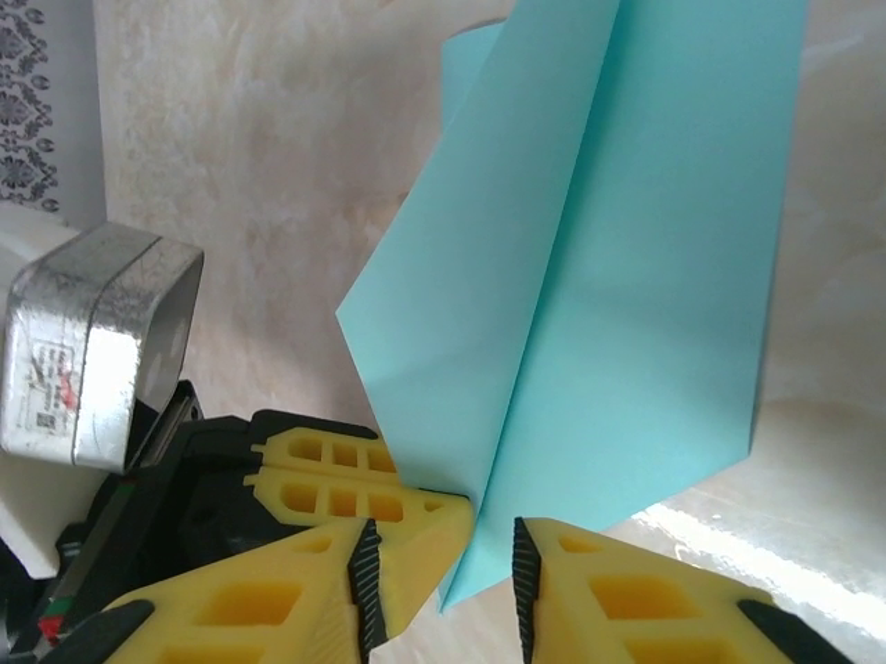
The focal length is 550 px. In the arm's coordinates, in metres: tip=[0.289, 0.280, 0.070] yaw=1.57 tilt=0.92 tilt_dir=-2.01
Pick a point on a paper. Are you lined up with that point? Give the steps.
Paper: at (576, 397)
Going straight down, the gripper lands at: (635, 465)
Offset right in the picture ≈ -0.017 m
Offset up in the picture ≈ 0.014 m
Picture right, in the arm's axes = (cos(yaw), sin(yaw)) = (cos(1.57), sin(1.57)) = (0.001, 1.000)
Picture up, in the arm's axes = (-sin(yaw), cos(yaw)) = (-1.000, 0.001)
Move = offset right × picture right + offset up × picture up = -0.017 × (0.001, 1.000) + 0.014 × (-1.000, 0.001) = (-0.014, -0.017) m
Goal = tip + move = (0.289, 0.280) + (-0.014, -0.017) = (0.275, 0.263) m
Length of the move = √((-0.014)² + (-0.017)²) = 0.022 m
Lined up (within 0.02 m)? 0.022 ≥ 0.02, so no
